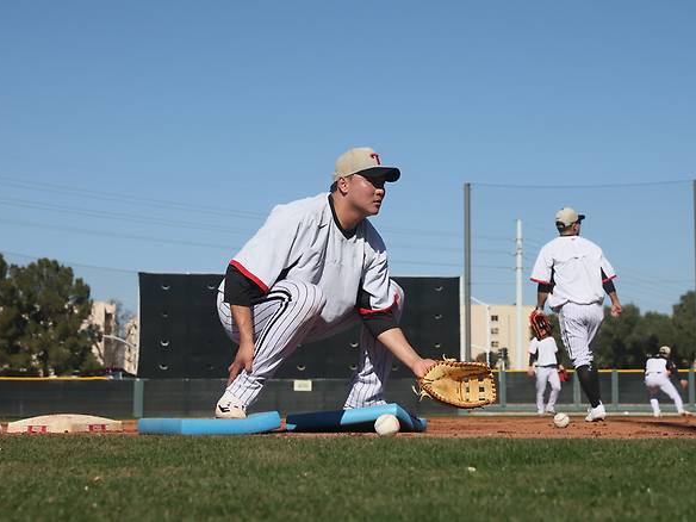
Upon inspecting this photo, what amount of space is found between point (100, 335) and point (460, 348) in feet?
73.1

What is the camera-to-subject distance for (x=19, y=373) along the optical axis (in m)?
38.2

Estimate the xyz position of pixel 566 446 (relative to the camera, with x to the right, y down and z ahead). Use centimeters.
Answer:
(107, 91, 526)

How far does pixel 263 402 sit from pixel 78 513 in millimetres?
18478

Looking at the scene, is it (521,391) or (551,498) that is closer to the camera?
(551,498)

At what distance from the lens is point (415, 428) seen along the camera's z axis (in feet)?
23.4

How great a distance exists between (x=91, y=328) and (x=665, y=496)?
40380 mm

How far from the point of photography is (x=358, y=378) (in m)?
7.24

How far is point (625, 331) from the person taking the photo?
7210 cm

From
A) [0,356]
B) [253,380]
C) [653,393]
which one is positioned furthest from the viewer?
[0,356]

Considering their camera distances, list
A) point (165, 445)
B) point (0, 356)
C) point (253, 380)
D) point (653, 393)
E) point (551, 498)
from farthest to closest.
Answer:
1. point (0, 356)
2. point (653, 393)
3. point (253, 380)
4. point (165, 445)
5. point (551, 498)

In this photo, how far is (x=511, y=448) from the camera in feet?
16.8

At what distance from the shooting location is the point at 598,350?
2871 inches

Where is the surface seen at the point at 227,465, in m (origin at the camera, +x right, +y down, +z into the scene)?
(-0.53, 0.89, 4.67)

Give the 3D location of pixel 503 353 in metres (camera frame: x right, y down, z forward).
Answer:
(7.33, 4.36, 50.52)

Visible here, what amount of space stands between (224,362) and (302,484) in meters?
17.8

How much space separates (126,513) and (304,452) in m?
1.60

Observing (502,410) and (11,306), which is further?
(11,306)

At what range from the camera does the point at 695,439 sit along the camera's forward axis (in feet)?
19.5

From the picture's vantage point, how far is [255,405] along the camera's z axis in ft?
71.7

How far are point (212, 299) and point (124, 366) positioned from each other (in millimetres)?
24902

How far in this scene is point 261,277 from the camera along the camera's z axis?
651 centimetres
